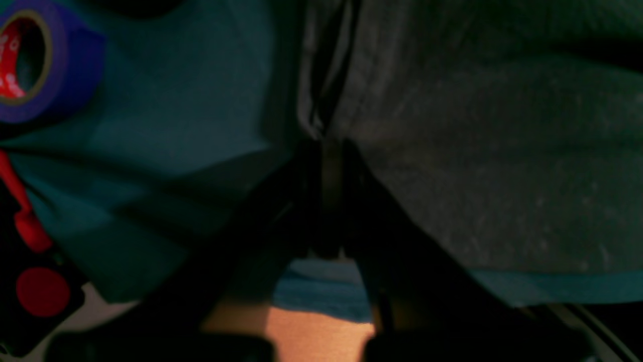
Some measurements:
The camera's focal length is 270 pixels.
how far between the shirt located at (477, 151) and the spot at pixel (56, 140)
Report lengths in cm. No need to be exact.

About 17 centimetres, straight-line.

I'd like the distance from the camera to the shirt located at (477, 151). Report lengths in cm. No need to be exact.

It's about 11 centimetres away.

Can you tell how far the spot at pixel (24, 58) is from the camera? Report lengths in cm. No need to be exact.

The spot at pixel (24, 58) sits about 10 centimetres away.

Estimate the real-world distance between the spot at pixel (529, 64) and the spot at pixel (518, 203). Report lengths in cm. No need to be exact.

About 6 centimetres, straight-line.

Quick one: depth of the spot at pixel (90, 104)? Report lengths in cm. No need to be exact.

Estimated at 11 centimetres.

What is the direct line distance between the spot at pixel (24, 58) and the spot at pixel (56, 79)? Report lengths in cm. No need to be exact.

They're about 3 centimetres apart.

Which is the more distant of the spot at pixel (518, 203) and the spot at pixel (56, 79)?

That's the spot at pixel (518, 203).

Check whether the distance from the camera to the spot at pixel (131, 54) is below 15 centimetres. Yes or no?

yes

